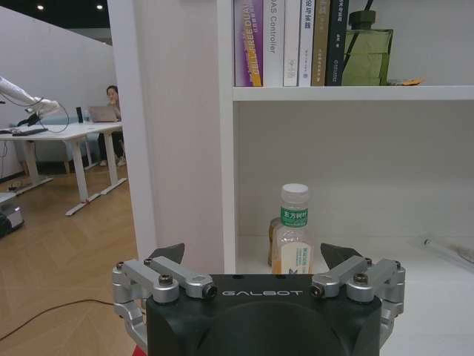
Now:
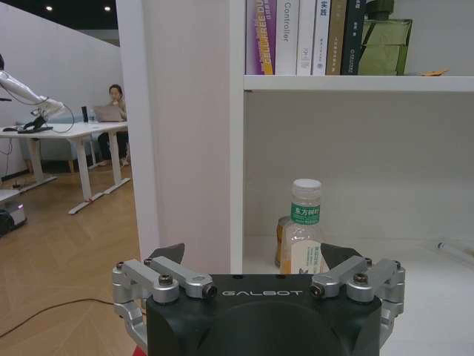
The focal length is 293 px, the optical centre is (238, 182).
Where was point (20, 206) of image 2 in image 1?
[17, 209]
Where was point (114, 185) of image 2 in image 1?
[110, 186]
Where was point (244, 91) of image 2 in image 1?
[234, 102]
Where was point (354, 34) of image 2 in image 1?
[337, 46]
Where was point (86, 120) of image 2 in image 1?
[81, 121]
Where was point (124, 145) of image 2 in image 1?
[120, 145]
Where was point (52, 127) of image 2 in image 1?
[47, 129]
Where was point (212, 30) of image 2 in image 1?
[203, 38]
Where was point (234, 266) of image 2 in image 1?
[228, 266]
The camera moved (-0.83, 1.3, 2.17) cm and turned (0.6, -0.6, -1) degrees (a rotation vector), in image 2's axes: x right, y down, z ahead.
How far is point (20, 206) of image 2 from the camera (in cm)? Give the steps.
Match in image 1: (17, 209)
Lens distortion: small
Corrected for the turn = (17, 209) rotated by (-0.6, 0.6, 1) degrees = (21, 208)
Disparity in y = 208 - 206 = 2 px, too small to triangulate
Depth: about 238.9 cm
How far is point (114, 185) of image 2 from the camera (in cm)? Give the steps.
Match in image 1: (110, 186)
Lens distortion: small
Corrected for the turn = (110, 186) rotated by (-0.6, 0.6, 1) degrees = (114, 187)
Disparity in y = 187 - 185 = 2 px, too small to triangulate
Depth: about 334.3 cm
